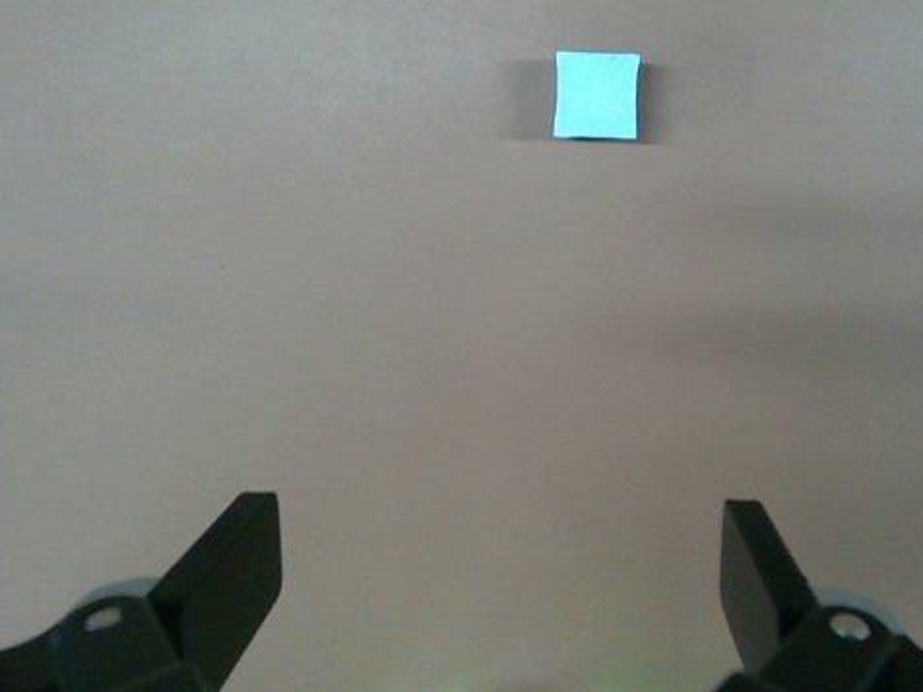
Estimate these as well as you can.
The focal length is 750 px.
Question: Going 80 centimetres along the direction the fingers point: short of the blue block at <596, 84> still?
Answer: No.

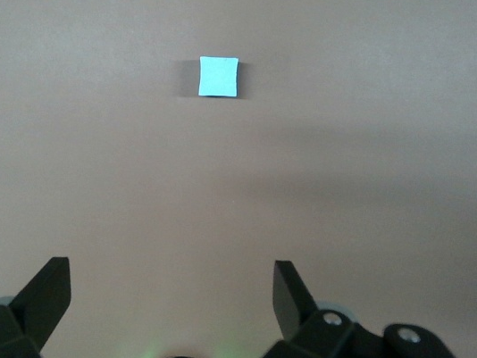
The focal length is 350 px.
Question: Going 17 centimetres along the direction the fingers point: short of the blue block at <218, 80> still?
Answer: Yes.

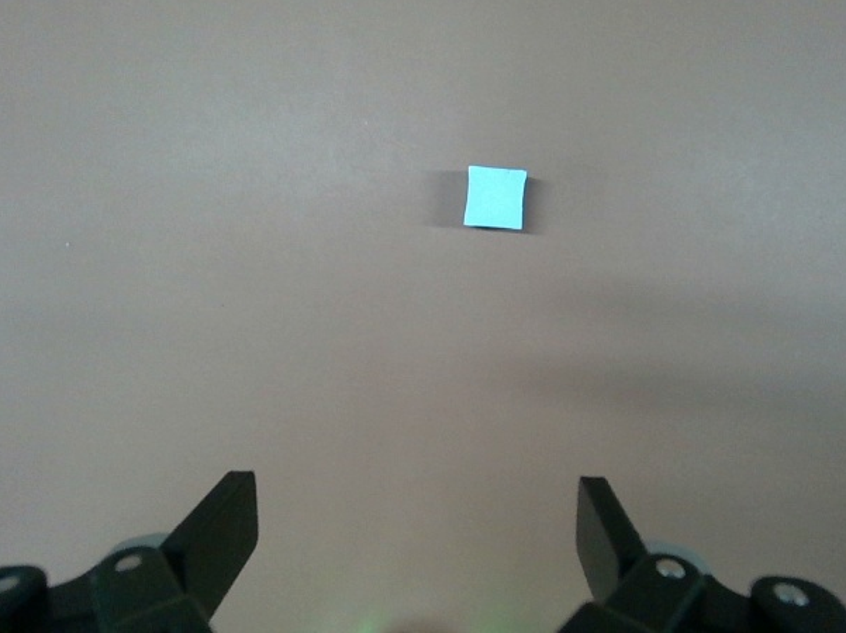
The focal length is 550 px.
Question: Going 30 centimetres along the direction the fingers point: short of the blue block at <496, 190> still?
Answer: Yes.

